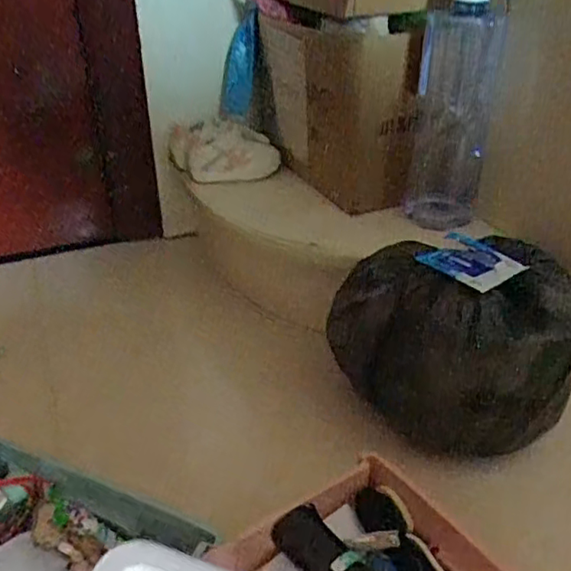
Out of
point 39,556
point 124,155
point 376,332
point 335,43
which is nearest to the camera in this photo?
point 39,556

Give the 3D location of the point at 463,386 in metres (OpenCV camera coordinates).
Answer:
(0.172, 0.098, 0.580)

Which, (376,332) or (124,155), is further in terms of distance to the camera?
(124,155)

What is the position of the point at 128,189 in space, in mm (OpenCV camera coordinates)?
(-269, -165, 1029)

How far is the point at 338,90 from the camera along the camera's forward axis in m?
0.793

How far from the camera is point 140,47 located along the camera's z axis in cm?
91.0

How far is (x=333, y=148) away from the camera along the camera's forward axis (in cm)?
85.1

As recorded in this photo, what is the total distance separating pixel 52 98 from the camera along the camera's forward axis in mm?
959

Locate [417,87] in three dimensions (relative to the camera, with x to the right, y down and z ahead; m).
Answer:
(0.168, -0.252, 0.761)

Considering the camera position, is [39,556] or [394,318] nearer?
[39,556]

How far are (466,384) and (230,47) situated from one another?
65.1cm

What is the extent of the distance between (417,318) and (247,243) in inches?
12.26

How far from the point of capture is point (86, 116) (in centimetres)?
96.7

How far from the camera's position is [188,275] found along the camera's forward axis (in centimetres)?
90.6

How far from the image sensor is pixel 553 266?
587 mm

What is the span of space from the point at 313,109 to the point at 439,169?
205 millimetres

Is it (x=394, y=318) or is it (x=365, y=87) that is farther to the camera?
(x=365, y=87)

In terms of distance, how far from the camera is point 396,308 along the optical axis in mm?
598

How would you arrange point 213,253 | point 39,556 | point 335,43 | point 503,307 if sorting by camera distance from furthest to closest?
1. point 213,253
2. point 335,43
3. point 503,307
4. point 39,556

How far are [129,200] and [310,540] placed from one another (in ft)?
2.363

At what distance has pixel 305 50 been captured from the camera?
0.796 m

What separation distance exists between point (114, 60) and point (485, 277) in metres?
0.655

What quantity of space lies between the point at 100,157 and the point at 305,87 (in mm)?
381
